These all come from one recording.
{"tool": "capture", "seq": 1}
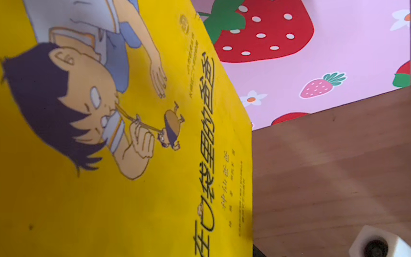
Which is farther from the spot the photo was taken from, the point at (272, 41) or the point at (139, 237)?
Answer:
The point at (272, 41).
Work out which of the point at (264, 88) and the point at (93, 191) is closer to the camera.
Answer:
The point at (93, 191).
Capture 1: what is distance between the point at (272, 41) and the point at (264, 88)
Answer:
0.138 m.
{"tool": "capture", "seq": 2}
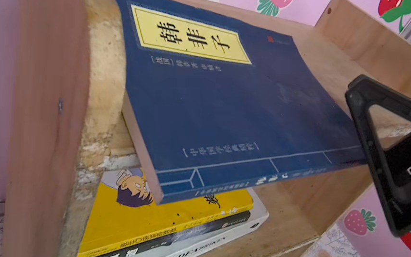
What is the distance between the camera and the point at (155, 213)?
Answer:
0.319 m.
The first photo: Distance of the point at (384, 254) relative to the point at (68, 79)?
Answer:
0.242 m.
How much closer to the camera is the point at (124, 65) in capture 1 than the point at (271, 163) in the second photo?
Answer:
0.055 m.
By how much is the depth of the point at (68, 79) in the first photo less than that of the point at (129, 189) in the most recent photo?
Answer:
0.230 m.
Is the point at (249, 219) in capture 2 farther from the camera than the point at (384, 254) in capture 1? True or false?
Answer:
True.
